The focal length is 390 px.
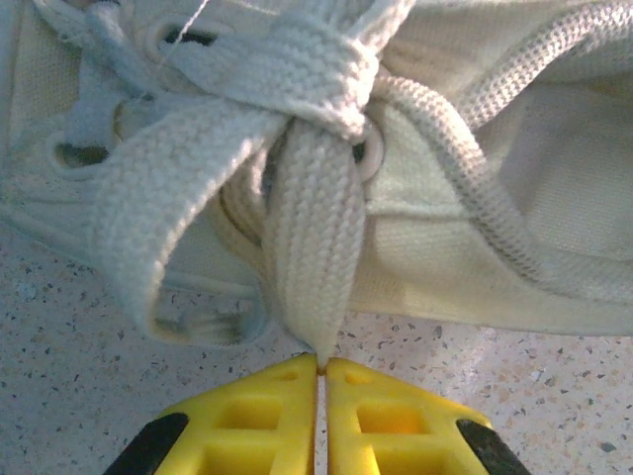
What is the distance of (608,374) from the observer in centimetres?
13.7

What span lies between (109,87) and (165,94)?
21mm

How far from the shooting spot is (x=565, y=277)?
0.197 feet

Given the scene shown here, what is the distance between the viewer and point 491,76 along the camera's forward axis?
0.190 ft

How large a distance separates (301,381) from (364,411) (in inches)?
0.55

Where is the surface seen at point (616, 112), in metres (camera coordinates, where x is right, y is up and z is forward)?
(0.079, 0.033, 0.101)

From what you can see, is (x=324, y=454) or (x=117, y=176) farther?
(x=324, y=454)

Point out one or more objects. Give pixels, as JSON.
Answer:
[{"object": "flat off-white lace", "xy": [313, 257]}]

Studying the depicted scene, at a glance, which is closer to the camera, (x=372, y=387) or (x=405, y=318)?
(x=372, y=387)

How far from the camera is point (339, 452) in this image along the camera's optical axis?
0.180ft

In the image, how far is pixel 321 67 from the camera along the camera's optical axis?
0.052m

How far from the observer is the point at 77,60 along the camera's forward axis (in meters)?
0.095

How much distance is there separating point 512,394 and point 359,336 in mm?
59

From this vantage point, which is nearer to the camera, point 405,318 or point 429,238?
point 429,238

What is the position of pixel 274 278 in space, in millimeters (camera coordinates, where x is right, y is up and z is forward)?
(-8, -8, 72)

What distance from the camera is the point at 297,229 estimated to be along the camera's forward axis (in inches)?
2.47

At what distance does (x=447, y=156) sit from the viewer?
53 mm
